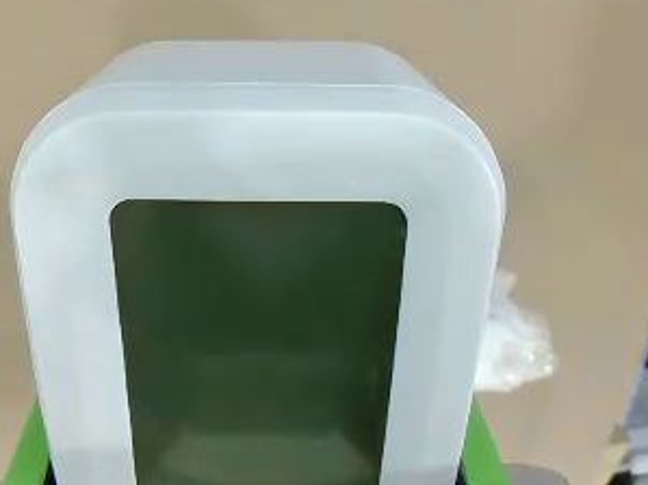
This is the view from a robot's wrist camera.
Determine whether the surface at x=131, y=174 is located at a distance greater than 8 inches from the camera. Nope
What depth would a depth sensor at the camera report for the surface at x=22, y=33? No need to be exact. 17 inches
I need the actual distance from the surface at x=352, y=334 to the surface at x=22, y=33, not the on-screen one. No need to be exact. 15 inches
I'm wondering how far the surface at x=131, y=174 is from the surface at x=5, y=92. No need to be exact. 15 inches
